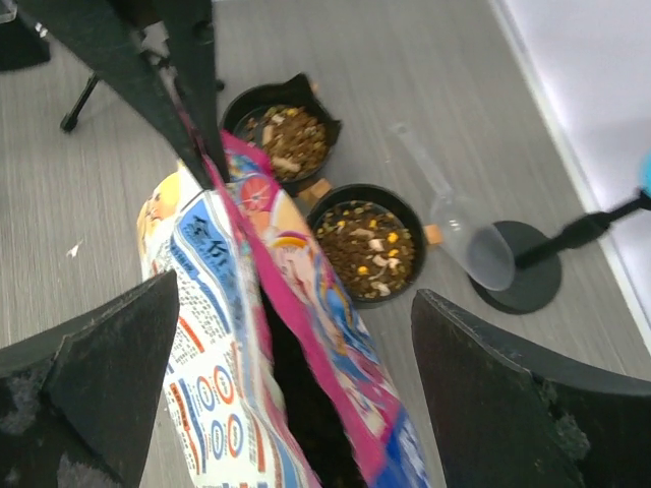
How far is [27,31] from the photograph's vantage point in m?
0.483

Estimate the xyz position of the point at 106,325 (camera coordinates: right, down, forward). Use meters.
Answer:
(-0.052, 0.019, 0.100)

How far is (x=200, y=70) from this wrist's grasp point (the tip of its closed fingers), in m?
0.091

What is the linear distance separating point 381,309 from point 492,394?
1.334 ft

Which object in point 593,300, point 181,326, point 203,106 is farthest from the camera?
point 593,300

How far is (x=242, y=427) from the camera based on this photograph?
0.254 metres

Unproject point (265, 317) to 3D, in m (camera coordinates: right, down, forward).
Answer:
(-0.030, 0.036, 0.216)

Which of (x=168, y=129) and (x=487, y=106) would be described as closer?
(x=168, y=129)

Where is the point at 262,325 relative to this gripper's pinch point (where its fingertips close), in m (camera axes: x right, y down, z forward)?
(-0.018, 0.023, 0.064)

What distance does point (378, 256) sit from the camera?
0.456 meters

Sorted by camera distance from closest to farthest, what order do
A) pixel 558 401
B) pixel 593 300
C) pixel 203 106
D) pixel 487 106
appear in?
pixel 558 401 < pixel 203 106 < pixel 593 300 < pixel 487 106

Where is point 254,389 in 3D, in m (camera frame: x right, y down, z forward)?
(-0.034, 0.070, 0.209)

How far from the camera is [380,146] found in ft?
1.816

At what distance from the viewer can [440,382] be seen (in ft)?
0.373

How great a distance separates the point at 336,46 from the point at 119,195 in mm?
343

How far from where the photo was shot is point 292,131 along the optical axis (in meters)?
0.500

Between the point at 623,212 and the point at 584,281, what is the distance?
202 millimetres

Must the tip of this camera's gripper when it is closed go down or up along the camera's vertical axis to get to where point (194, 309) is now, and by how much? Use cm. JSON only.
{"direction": "down", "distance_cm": 2.3}

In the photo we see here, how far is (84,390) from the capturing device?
8.8cm

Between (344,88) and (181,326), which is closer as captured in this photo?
(181,326)

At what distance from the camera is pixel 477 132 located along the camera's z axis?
57.9 cm

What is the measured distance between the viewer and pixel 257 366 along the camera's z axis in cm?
20.8

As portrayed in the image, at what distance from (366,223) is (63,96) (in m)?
0.402

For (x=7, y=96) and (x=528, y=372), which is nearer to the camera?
(x=528, y=372)

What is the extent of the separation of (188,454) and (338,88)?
453 millimetres

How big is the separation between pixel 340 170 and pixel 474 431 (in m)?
0.460

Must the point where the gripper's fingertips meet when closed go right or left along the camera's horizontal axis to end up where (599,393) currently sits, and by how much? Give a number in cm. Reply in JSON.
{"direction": "right", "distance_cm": 4.8}
